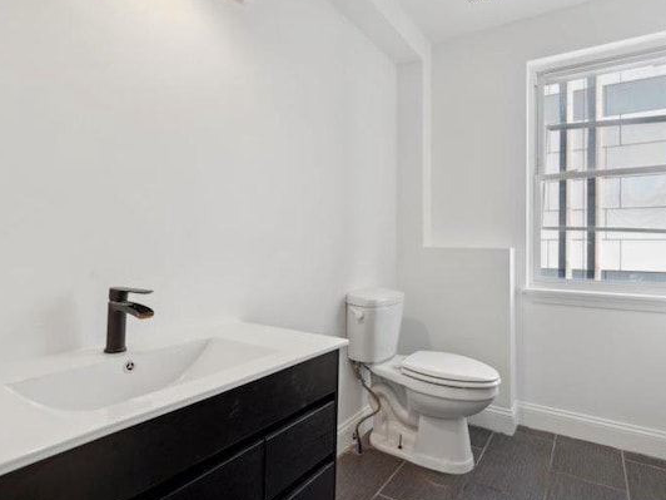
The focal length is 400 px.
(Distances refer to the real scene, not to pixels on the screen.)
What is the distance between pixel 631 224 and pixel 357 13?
6.26 feet

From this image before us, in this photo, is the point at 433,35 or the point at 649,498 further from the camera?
the point at 433,35

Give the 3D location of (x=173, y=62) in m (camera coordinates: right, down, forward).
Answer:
(-0.53, -0.62, 1.36)

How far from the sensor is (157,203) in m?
1.33

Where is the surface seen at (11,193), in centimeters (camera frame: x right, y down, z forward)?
(-78, -14, 102)

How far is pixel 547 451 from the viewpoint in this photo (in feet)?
6.88

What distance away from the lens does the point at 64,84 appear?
1.11m

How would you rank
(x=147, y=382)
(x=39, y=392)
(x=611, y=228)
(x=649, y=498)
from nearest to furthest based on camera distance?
(x=39, y=392)
(x=147, y=382)
(x=649, y=498)
(x=611, y=228)

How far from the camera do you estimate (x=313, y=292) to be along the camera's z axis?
1.97 meters

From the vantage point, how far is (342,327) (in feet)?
7.15

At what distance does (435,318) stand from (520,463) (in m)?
0.89

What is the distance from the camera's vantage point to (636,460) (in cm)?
199

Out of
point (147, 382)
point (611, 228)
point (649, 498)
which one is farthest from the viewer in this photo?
point (611, 228)

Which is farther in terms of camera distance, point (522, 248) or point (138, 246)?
point (522, 248)

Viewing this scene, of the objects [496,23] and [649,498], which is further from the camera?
[496,23]

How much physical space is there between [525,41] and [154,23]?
213 centimetres

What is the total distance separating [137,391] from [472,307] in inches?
74.6

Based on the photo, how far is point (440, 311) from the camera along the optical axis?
2527 mm

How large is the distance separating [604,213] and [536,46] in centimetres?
108

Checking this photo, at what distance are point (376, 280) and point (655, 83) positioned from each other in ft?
6.29

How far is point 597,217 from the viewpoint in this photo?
2.28 metres

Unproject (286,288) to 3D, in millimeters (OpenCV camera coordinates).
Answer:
(-205, 171, 1811)

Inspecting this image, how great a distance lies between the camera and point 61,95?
1.10 m
